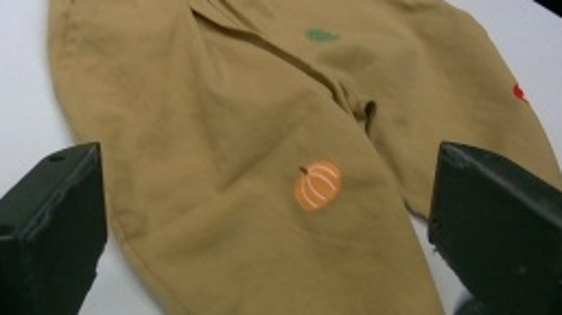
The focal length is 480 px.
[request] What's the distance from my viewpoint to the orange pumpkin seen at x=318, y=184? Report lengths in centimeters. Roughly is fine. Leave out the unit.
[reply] 26
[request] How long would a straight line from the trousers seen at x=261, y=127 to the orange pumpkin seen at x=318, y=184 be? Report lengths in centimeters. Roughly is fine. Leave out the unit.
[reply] 5
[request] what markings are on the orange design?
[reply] it has curved white lines running across it.
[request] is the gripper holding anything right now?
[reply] no, the jaws are open and don't seem to be gripping anything.
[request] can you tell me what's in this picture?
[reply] a tan piece of clothing with small colorful designs lies on a white surface, with two dark gripper jaws at the sides.
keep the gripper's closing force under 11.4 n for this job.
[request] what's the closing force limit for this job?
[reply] 11.4 n
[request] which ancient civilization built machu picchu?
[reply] the inca
